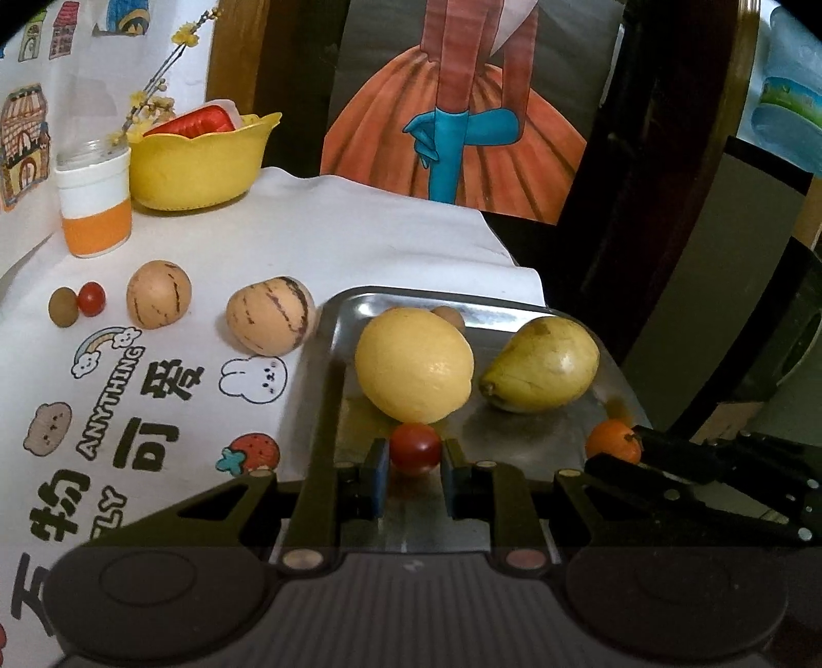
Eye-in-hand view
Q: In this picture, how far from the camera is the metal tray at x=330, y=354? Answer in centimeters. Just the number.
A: 21.5
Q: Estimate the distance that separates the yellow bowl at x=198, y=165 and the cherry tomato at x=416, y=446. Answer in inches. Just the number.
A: 13.8
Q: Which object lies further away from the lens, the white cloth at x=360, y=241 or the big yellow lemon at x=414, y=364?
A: white cloth
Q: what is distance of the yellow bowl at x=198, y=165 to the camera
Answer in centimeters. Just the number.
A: 30.3
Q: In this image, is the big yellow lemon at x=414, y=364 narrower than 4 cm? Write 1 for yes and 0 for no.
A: 0
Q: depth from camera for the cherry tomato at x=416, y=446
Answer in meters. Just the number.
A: 0.151
